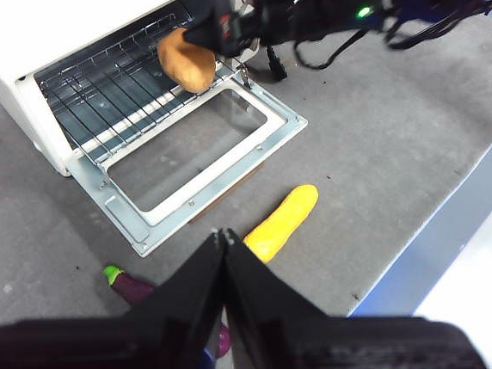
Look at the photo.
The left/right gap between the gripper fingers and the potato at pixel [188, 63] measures 4.4 centimeters to the left.
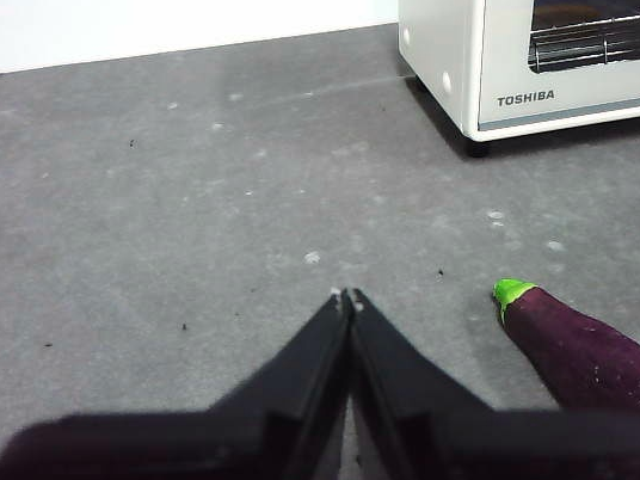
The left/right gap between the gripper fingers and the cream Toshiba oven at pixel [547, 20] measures 12.8 centimeters to the right.
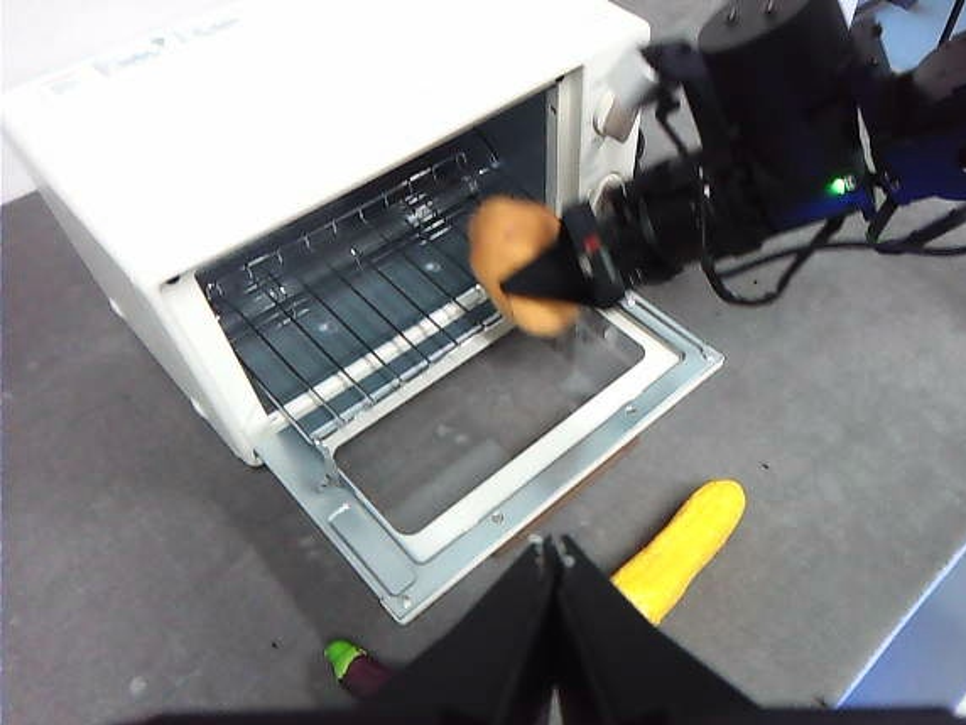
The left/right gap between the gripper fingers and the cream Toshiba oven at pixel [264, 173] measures 15.5 centimeters to the left.
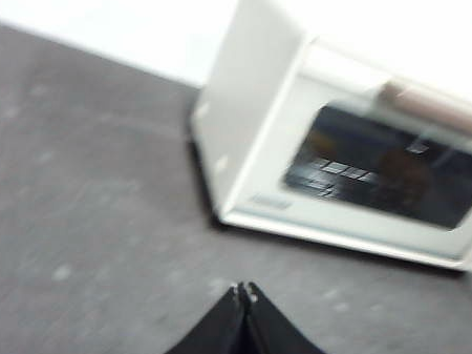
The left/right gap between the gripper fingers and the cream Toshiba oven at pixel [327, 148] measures 7.2 centimeters to the right.
